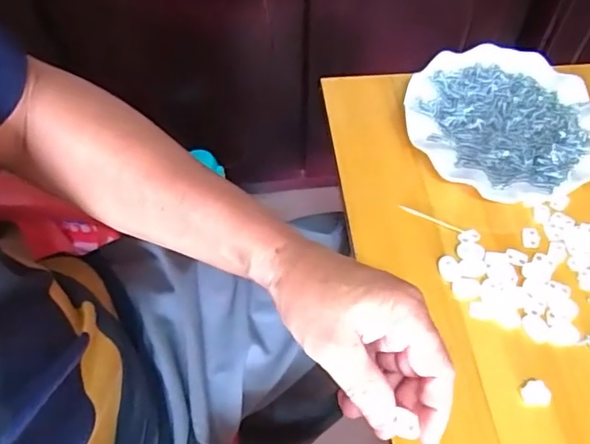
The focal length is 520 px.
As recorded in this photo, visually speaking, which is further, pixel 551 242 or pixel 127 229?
pixel 551 242

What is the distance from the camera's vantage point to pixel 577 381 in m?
0.367

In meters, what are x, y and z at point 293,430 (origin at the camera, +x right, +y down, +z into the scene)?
(-0.003, 0.257, 0.616)

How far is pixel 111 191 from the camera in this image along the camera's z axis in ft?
1.193

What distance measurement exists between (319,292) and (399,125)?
0.267m

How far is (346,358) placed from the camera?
0.288 m

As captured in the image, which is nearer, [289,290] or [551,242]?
[289,290]

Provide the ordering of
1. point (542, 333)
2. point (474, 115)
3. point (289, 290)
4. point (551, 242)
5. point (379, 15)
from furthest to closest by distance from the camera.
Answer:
point (379, 15) > point (474, 115) > point (551, 242) > point (542, 333) > point (289, 290)

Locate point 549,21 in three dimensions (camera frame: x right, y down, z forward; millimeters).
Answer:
(379, -295, 798)

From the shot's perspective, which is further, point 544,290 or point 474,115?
point 474,115

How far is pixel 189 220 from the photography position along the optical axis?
0.342m

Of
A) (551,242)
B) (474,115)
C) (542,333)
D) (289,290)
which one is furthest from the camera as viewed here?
(474,115)

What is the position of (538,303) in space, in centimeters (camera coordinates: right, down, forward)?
(19.5, 6.5, 40.3)

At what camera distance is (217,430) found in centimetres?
45.6

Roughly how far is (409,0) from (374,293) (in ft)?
1.820

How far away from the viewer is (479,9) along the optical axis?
2.692ft

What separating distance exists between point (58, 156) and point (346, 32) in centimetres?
50.6

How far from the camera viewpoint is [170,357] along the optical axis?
44.3 centimetres

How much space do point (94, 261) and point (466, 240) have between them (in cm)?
34.3

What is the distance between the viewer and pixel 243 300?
0.474m

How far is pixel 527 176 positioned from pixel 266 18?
0.454 m

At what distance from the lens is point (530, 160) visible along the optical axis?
46.7 centimetres

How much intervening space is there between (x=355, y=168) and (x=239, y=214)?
0.188 metres
